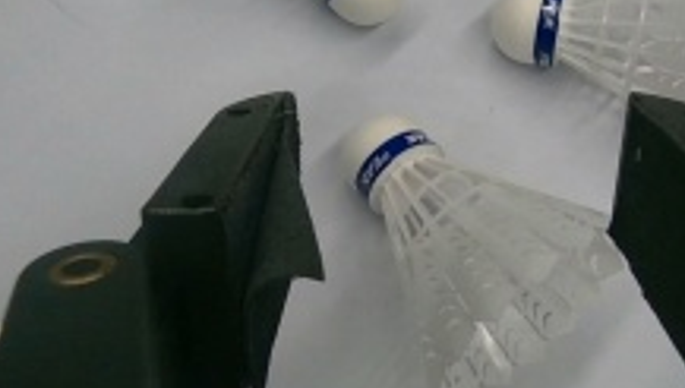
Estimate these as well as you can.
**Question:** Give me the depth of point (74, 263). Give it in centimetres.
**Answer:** 7.8 centimetres.

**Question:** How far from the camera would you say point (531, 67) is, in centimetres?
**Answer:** 22.3 centimetres.

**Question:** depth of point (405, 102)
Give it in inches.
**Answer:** 8.5 inches.

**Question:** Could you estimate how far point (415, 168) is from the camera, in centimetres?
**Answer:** 17.8 centimetres.

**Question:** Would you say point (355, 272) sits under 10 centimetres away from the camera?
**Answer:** No.

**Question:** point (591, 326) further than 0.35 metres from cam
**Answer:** No.

